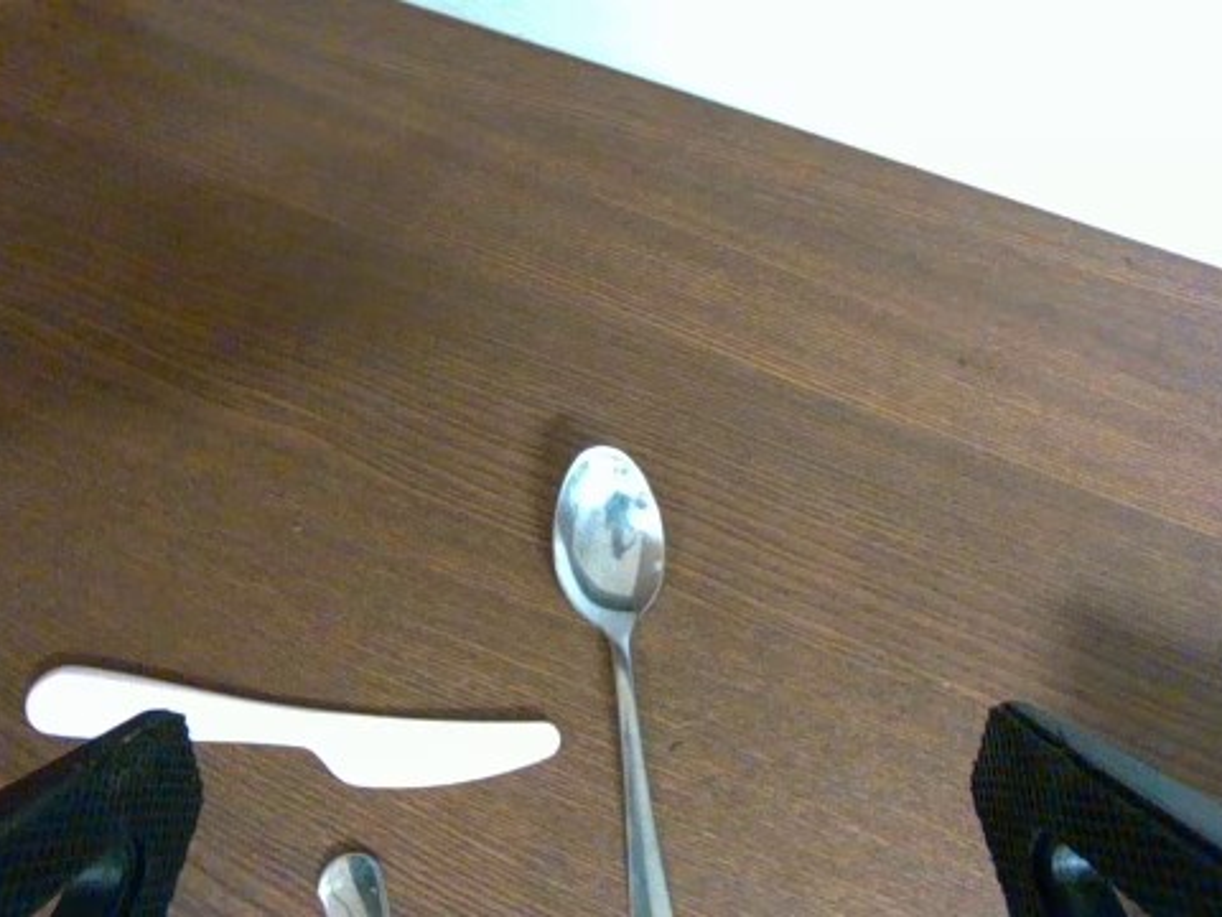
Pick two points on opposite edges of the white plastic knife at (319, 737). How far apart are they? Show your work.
True span ≈ 17.0 cm
Opposite edges: (26, 703), (534, 763)
Span in the image = √((534 − 26)² + (763 − 703)²) = 512 px
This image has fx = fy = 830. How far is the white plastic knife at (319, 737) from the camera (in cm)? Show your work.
Depth = focal length × true span ÷ span in the image = 830 × 17.0 ÷ 512 = 27.6 cm
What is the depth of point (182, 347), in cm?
33.8
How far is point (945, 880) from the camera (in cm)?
27.0
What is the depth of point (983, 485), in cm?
33.6
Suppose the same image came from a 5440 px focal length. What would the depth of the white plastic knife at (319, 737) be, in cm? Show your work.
Depth = focal length × true span ÷ span in the image = 5440 × 17.0 ÷ 512 = 180.6 cm
